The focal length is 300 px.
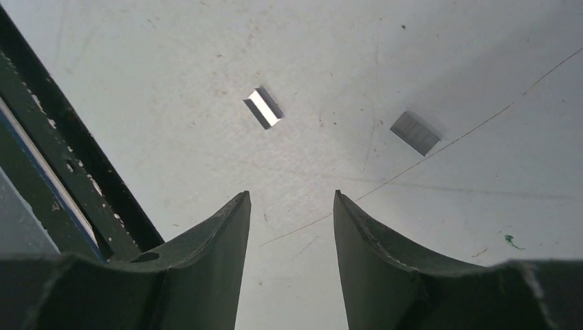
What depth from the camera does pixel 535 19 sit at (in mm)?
141

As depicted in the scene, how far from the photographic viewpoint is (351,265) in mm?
101

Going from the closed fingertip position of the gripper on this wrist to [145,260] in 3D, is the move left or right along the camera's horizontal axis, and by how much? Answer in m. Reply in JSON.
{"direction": "left", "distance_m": 0.033}

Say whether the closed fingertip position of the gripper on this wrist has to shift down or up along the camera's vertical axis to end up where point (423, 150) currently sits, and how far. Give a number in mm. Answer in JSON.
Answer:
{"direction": "up", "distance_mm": 25}

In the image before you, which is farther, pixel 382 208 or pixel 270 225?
pixel 270 225

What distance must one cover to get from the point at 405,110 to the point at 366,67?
0.035 meters

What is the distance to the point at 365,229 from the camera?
94mm

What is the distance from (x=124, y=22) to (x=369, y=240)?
0.811 ft

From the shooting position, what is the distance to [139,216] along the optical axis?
0.961 feet

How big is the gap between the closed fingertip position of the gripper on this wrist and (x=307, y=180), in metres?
0.060

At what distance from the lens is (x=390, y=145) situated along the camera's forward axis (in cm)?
18.2

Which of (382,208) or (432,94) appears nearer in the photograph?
(432,94)

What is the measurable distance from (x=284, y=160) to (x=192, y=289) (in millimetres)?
152

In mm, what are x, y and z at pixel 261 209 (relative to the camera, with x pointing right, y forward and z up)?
(-25, 229, -34)

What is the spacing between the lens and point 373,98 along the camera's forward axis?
178 mm

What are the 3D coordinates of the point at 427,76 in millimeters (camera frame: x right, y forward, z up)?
(75, 164, 49)

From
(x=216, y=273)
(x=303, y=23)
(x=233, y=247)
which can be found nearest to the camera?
(x=216, y=273)

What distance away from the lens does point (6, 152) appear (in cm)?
32.6

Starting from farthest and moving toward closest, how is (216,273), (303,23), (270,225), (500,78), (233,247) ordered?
1. (270,225)
2. (303,23)
3. (500,78)
4. (233,247)
5. (216,273)

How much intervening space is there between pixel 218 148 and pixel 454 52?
0.548 feet

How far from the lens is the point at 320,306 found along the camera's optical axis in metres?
0.235

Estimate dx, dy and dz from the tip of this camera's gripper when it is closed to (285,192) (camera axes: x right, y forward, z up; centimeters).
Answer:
(-0.5, 6.8, -0.3)

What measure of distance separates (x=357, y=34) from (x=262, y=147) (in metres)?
0.097

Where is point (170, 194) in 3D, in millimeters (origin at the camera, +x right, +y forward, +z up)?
(-110, 261, -26)

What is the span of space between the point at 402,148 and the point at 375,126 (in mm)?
21

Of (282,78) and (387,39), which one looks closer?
(387,39)

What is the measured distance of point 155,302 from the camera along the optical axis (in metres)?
0.051
